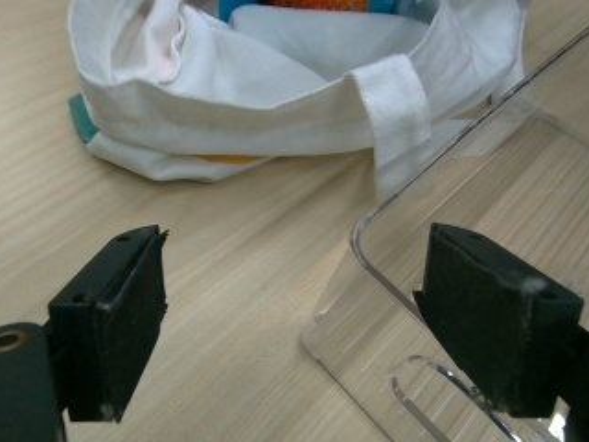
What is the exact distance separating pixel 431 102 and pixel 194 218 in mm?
129

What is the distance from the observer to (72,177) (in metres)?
0.196

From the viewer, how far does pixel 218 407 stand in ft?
0.496

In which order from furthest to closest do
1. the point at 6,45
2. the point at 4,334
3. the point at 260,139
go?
the point at 6,45 → the point at 260,139 → the point at 4,334

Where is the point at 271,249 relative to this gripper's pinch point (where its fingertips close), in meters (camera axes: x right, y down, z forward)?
(-0.012, 0.006, 0.083)

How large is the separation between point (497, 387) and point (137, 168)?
0.570 feet

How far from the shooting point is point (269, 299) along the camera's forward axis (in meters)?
0.182

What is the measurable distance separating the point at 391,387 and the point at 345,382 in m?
0.020

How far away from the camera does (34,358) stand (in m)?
0.056

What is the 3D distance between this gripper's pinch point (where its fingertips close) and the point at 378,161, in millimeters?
69

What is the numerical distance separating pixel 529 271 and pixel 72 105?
23.1cm

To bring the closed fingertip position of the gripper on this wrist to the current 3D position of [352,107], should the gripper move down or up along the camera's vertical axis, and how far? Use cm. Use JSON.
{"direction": "up", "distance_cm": 5.8}

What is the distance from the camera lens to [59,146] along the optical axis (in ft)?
0.673

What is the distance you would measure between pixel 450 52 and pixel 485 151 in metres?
0.097

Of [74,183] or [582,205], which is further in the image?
[582,205]

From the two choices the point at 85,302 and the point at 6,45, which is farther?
the point at 6,45

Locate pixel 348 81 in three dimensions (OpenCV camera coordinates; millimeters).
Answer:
(22, -57, 165)

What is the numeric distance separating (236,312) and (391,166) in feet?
0.297

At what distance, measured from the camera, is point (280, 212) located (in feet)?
0.693

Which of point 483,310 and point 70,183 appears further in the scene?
point 70,183

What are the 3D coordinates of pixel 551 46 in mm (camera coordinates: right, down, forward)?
(233, -159, 381)

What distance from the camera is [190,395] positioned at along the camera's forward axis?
151 mm

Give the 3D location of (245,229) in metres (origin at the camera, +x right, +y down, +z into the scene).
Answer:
(-0.025, 0.004, 0.201)

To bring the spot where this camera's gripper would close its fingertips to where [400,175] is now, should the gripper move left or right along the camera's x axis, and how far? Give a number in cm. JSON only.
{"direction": "right", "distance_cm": 4.4}

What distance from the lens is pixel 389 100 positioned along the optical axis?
0.156m

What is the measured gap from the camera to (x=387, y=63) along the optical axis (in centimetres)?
15.9

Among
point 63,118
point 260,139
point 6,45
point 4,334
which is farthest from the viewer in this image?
point 6,45
